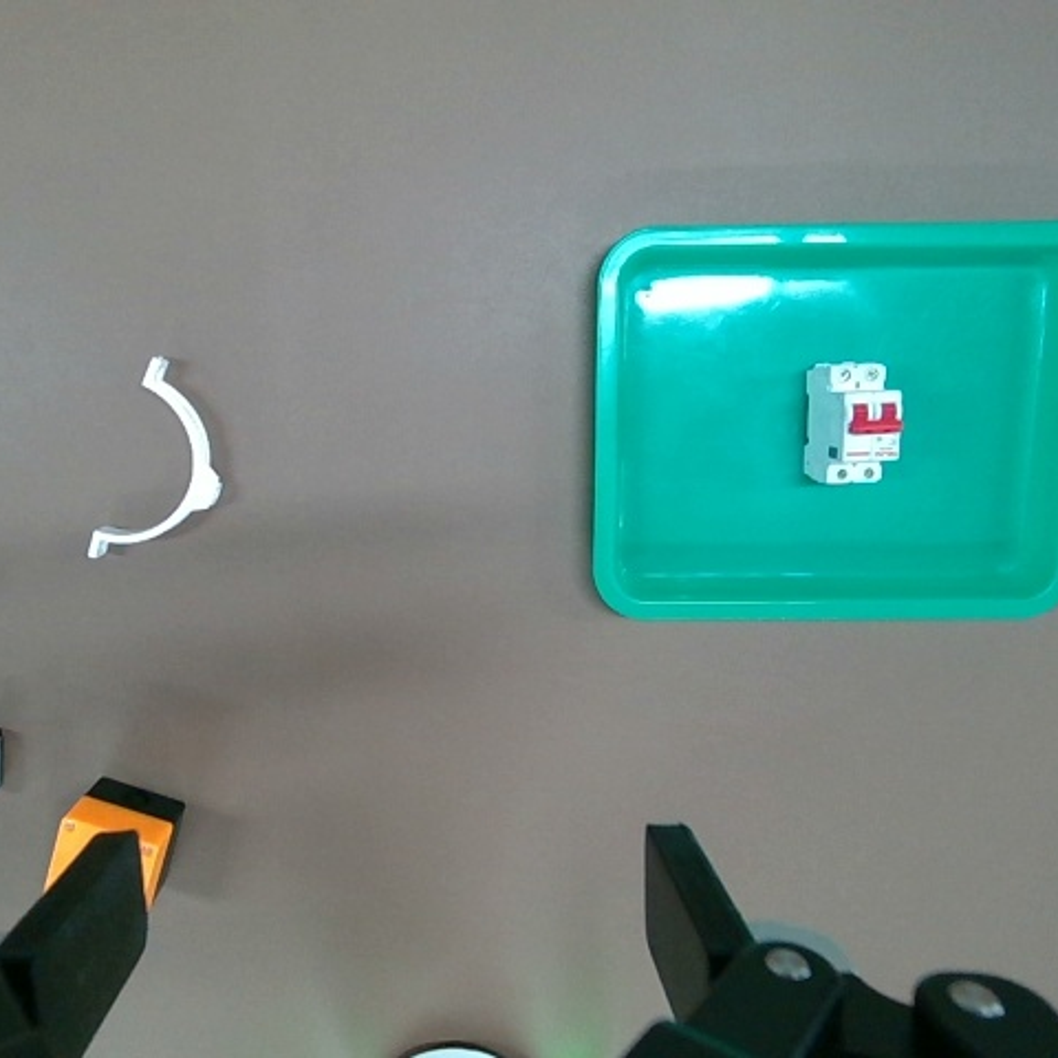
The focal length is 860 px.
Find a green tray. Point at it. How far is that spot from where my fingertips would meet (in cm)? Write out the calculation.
Where the fingertips would meet: pixel (394, 843), depth ≈ 16.4 cm
Green tray: pixel (986, 318), depth ≈ 57.9 cm
Forward = object depth − fingertip depth = 57.9 − 16.4 = 41.5 cm
Right of the fingertips ≈ 37.8 cm
Down from the fingertips ≈ -20.6 cm
Straight-line distance = √(forward² + right² + down²) = √(41.5² + 37.8² + (-20.6)²) = 59.8 cm
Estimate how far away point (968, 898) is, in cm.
65.6
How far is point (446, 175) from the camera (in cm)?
57.3
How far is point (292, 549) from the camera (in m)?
0.623
